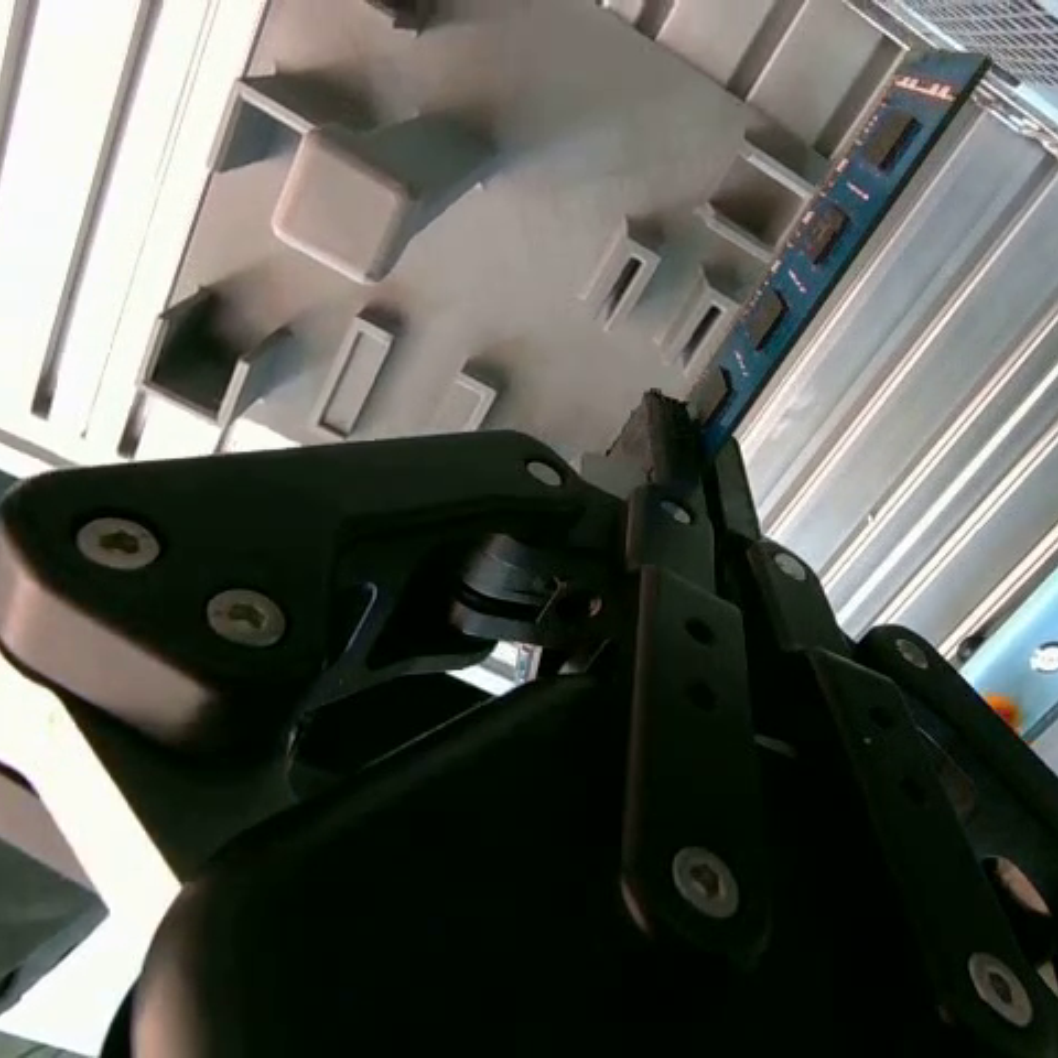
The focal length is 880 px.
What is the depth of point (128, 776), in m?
0.070
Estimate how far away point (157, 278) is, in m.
0.361
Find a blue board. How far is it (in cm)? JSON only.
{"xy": [933, 87], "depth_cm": 13.8}
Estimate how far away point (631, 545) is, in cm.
11.3
